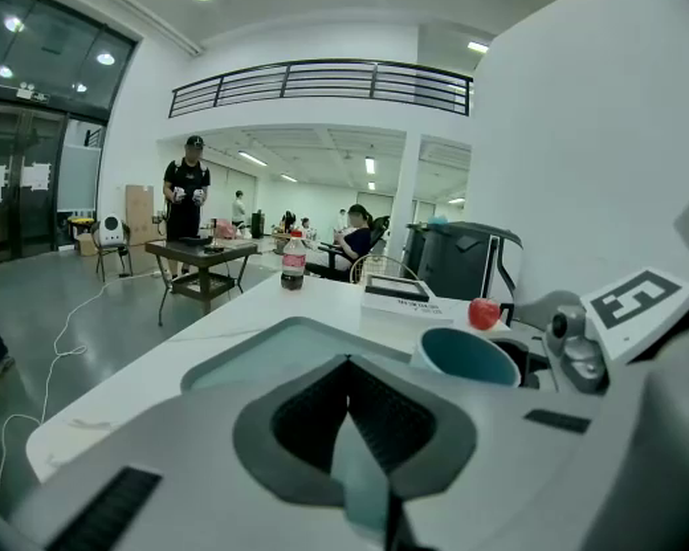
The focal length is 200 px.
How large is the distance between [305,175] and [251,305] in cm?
531.4

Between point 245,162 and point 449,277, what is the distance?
585.0 cm

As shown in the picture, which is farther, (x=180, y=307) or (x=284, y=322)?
(x=180, y=307)

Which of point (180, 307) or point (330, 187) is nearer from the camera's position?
point (180, 307)

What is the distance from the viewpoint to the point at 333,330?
13.92 inches

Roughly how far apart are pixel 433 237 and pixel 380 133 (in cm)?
217.3

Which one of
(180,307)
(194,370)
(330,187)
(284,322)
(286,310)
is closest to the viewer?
(194,370)

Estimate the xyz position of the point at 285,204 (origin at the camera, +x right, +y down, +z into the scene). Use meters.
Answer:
(-1.741, -2.067, 5.531)

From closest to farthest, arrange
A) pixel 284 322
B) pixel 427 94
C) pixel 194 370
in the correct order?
1. pixel 194 370
2. pixel 284 322
3. pixel 427 94

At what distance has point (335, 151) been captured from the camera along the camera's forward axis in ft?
12.061

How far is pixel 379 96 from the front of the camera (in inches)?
91.96

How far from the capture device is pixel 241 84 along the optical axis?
8.303 feet

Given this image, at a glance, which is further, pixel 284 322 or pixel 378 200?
pixel 378 200

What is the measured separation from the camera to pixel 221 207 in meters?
5.157

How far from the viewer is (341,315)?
442mm

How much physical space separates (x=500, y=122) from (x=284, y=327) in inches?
107.14

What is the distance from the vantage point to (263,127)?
2662 mm

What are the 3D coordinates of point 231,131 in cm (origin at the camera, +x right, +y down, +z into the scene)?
(-210.2, -259.8, 285.4)

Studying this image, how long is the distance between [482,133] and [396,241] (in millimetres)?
1884

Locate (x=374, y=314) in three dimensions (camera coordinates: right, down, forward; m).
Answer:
(0.058, 0.077, 0.389)

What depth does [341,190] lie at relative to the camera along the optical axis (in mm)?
5110

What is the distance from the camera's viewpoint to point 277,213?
223.83 inches

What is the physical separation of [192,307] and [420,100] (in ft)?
12.975
